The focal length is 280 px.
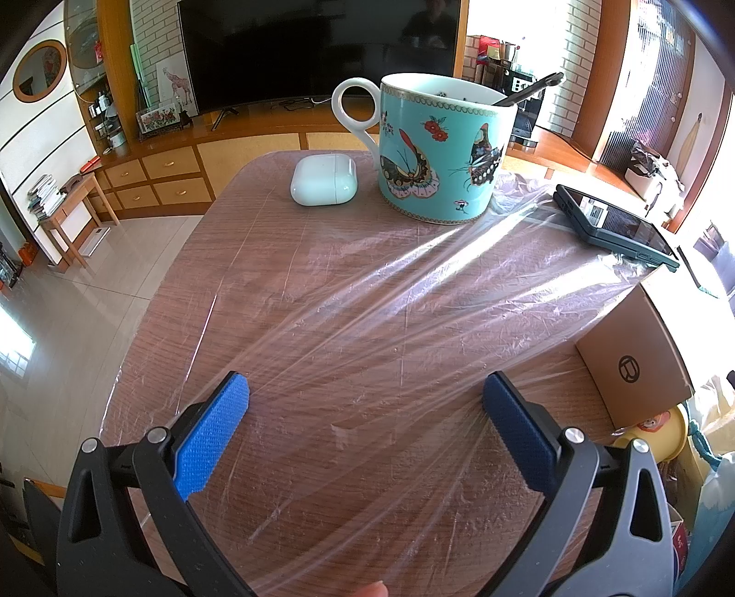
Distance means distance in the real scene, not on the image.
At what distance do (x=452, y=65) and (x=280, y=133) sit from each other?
0.760 m

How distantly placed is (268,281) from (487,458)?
0.435 feet

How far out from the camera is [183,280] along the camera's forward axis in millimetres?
143

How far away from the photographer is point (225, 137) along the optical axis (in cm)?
100.3

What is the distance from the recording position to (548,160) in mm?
876

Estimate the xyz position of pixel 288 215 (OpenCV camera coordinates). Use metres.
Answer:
(-0.049, -0.054, 0.173)

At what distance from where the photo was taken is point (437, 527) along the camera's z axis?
0.253 ft

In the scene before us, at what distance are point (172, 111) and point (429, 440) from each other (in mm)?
1901

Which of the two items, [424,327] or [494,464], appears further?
[424,327]

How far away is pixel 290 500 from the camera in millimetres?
83

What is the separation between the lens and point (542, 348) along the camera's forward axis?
0.119 m

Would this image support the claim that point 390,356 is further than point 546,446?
Yes

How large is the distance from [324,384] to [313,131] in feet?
3.673

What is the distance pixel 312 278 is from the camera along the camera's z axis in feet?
0.468

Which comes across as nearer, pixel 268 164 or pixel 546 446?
pixel 546 446

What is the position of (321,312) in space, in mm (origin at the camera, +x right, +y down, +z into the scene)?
(-20, 7, 131)

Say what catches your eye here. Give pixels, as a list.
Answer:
- tiled floor (69, 331)
- cardboard box (634, 363)

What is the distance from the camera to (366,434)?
0.100 meters
